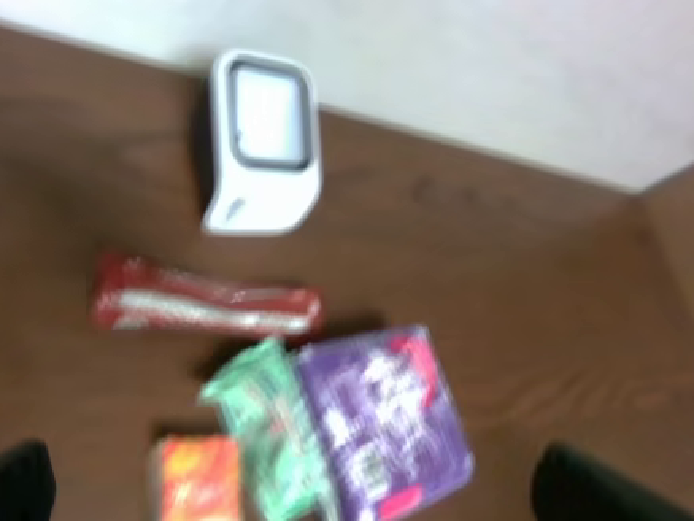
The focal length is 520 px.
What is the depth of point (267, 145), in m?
0.397
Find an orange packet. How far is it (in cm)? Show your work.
Pixel: (196, 466)
Edges: (158, 504), (239, 504)
Apparent size = 239 − 158 = 81 px
True size ≈ 4.9 cm
Distance from the camera = focal length × true size / apparent size = 520 × 4.9 / 81 = 31.5 cm
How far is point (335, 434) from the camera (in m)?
0.343
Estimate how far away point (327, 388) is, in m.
0.353
